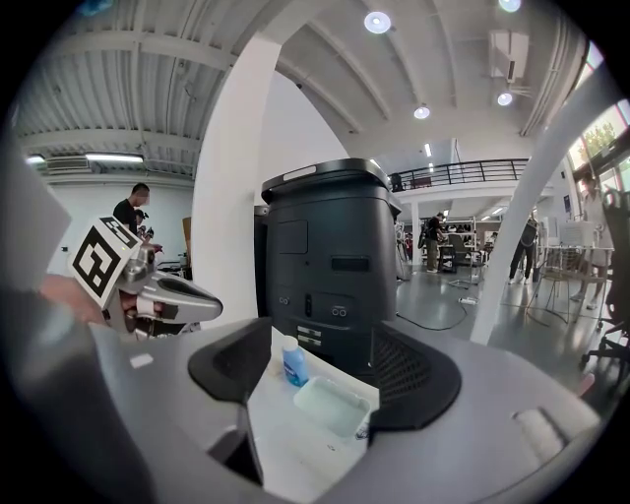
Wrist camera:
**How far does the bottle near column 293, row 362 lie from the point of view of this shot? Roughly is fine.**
About 0.24 m

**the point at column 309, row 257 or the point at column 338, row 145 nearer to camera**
The point at column 309, row 257

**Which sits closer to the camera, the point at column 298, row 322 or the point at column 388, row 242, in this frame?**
The point at column 388, row 242

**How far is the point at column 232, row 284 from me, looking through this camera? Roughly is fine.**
About 0.53 m

